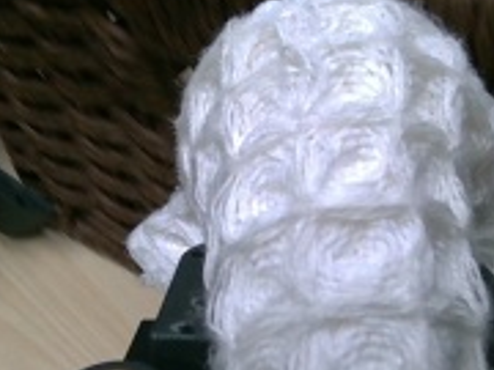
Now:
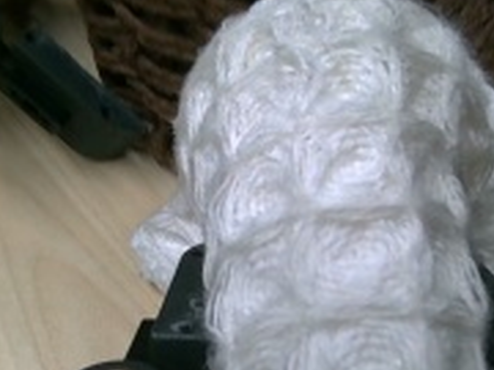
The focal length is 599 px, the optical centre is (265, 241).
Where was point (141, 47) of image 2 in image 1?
[43, 153]
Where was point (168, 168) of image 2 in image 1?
[76, 237]
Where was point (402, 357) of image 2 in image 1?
moved
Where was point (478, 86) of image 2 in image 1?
moved
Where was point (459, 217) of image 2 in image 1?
moved
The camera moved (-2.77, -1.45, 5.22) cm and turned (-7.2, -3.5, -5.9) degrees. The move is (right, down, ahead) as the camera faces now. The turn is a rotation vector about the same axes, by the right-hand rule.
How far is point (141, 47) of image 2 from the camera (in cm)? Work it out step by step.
Match in image 1: (43, 153)
Lens distortion: small
Without the rotation = (43, 153) rotated by (7.2, 3.5, 5.9) degrees = (92, 56)
Parallax in x = 92 - 141 = -49 px
Pixels from centre = 92 - 265 = -173 px
Depth = (focal length * move right - pixels from centre * move ahead) / parallax = (599 * (-2.77) - (-173) * 5.22) / (-49) = (-1659.23 - (-903.06)) / (-49) = -756.17 / (-49) = 15.4 cm
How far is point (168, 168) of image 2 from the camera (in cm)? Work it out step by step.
Match in image 1: (76, 237)
Lens distortion: small
Without the rotation = (76, 237) rotated by (7.2, 3.5, 5.9) degrees = (119, 145)
Parallax in x = 119 - 168 = -49 px
Pixels from centre = 119 - 265 = -146 px
Depth = (focal length * move right - pixels from centre * move ahead) / parallax = (599 * (-2.77) - (-146) * 5.22) / (-49) = (-1659.23 - (-762.12)) / (-49) = -897.11 / (-49) = 18.3 cm
